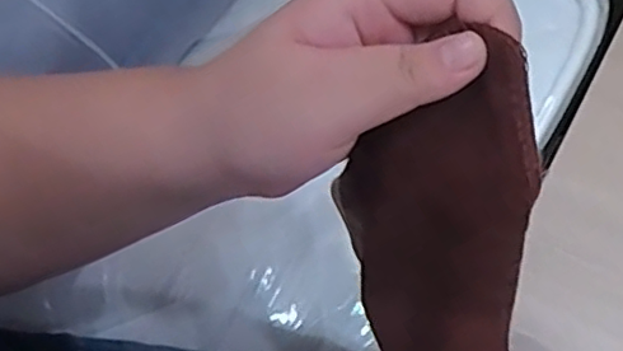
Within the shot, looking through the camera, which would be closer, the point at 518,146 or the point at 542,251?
the point at 518,146

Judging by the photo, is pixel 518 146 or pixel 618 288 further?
pixel 618 288

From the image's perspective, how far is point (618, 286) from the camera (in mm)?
538

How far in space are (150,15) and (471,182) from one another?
383 millimetres

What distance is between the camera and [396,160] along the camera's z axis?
0.293 meters

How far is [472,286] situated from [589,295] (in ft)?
0.850

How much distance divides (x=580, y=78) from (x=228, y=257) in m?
0.324

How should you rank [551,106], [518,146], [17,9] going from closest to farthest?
[518,146] < [17,9] < [551,106]

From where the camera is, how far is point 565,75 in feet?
1.927

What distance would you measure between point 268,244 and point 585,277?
250mm

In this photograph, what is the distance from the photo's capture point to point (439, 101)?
26.4cm

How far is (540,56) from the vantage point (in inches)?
23.42

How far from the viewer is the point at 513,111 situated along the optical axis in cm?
25.2

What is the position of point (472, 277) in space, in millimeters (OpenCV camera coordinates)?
(71, 45, 315)

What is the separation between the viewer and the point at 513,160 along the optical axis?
25.8 centimetres

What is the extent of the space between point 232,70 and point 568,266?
14.02 inches

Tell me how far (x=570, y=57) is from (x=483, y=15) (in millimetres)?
375

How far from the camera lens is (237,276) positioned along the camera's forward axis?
597 mm

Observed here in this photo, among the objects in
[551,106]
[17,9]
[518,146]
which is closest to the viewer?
[518,146]

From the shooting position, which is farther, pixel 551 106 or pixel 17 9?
pixel 551 106

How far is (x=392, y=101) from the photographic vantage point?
25.6cm

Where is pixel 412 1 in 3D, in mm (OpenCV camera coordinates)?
(36, -62, 261)

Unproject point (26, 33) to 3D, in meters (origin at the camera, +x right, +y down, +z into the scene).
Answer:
(-0.194, -0.096, 0.523)
